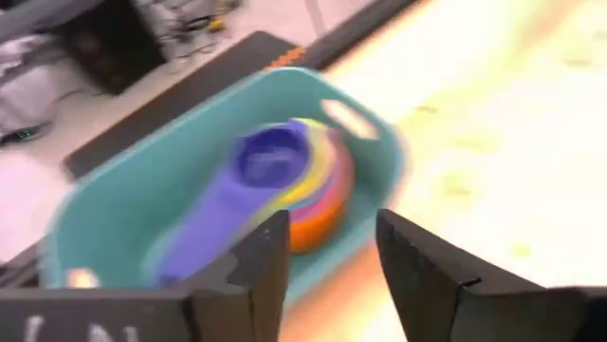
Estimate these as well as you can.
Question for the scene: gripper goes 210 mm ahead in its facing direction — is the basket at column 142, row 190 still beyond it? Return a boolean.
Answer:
false
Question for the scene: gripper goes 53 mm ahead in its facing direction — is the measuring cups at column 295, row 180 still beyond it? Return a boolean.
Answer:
true
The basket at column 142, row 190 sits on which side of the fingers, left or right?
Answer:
I'm going with left.
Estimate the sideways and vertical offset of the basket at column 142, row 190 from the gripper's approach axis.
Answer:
Shift 14.2 cm left and 4.1 cm down.
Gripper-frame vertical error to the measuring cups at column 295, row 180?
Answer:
Shift 2.0 cm down.
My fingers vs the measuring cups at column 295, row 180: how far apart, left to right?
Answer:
Best guess: 1.8 cm left.
